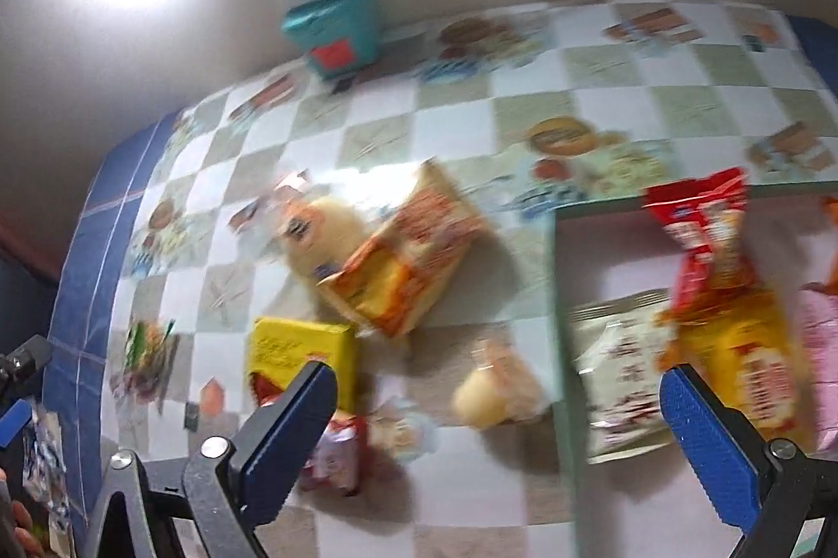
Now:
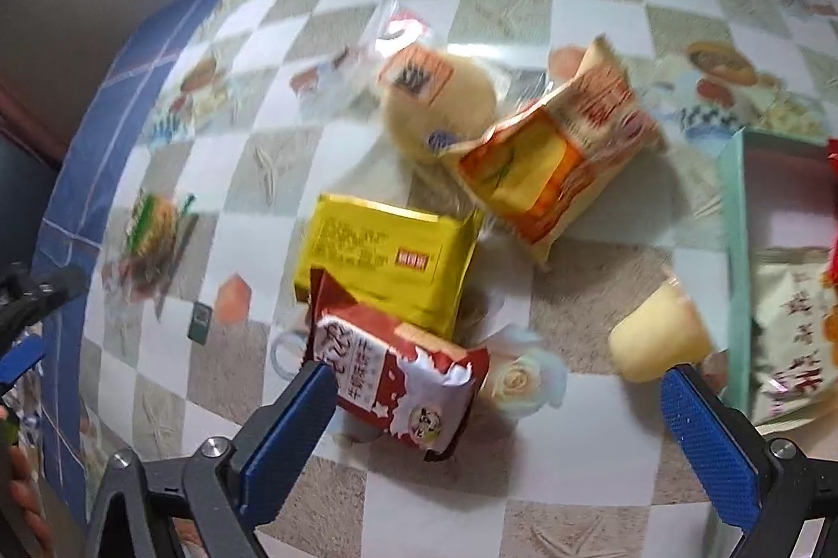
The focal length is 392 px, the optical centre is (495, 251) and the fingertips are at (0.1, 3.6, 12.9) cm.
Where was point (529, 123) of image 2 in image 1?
[370, 253]
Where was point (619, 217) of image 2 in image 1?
[463, 303]
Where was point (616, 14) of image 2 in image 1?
[466, 116]
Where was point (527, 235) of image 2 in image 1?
[386, 332]
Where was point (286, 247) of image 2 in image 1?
[242, 356]
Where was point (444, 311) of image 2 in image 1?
[342, 392]
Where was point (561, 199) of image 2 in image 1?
[406, 302]
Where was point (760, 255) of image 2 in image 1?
[580, 314]
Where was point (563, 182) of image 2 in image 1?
[404, 290]
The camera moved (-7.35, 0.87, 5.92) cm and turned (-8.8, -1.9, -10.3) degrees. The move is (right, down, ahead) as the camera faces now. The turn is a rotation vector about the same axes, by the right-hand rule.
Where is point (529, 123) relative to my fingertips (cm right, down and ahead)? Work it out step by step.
Same point in image 1: (370, 253)
Lens distortion: small
Without the rotation = (370, 253) rotated by (8.8, 1.9, 10.3) degrees = (389, 171)
Shift in x = 389 - 529 = -140 px
Pixels from centre = 389 - 495 = -106 px
Depth = (focal length · move right - pixels from centre · move ahead) / shift = (392 · (-7.35) - (-106) · 5.92) / (-140) = (-2881.2 - (-627.52)) / (-140) = -2253.68 / (-140) = 16.1 cm
Right of the camera ≈ 1.5 cm
Down from the camera ≈ -5.5 cm
Offset = (right, down, depth) - fingertips = (1.5, -5.5, 16.1) - (0.1, 3.6, 12.9) = (1.4, -9.1, 3.2) cm
Between the fingers? no
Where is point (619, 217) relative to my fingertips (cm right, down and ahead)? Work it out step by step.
Same point in image 1: (463, 303)
Lens distortion: small
Without the rotation = (463, 303) rotated by (8.8, 1.9, 10.3) degrees = (473, 237)
Shift in x = 473 - 619 = -146 px
Pixels from centre = 473 - 495 = -22 px
Depth = (focal length · move right - pixels from centre · move ahead) / shift = (392 · (-7.35) - (-22) · 5.92) / (-146) = (-2881.2 - (-130.24)) / (-146) = -2750.96 / (-146) = 18.8 cm
Right of the camera ≈ 6.2 cm
Down from the camera ≈ -1.7 cm
Offset = (right, down, depth) - fingertips = (6.2, -1.7, 18.8) - (0.1, 3.6, 12.9) = (6.1, -5.3, 5.9) cm
Between the fingers? no
